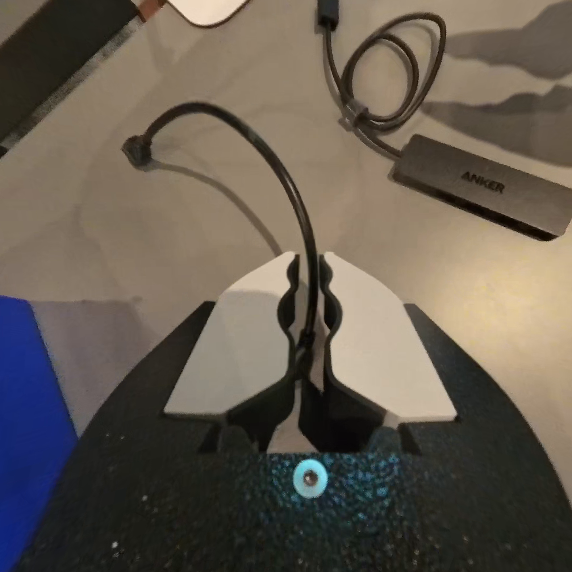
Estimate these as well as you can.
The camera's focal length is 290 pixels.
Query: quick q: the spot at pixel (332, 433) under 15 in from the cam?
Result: Yep.
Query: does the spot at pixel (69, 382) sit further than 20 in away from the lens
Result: Nope.
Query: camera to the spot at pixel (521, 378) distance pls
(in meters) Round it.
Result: The spot at pixel (521, 378) sits about 0.16 m away.
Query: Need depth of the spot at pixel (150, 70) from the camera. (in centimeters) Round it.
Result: Maybe 27 cm.
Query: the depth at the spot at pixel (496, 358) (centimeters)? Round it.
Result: It's about 17 cm away.
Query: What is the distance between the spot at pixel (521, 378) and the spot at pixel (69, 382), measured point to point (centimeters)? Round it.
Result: roughly 32 cm
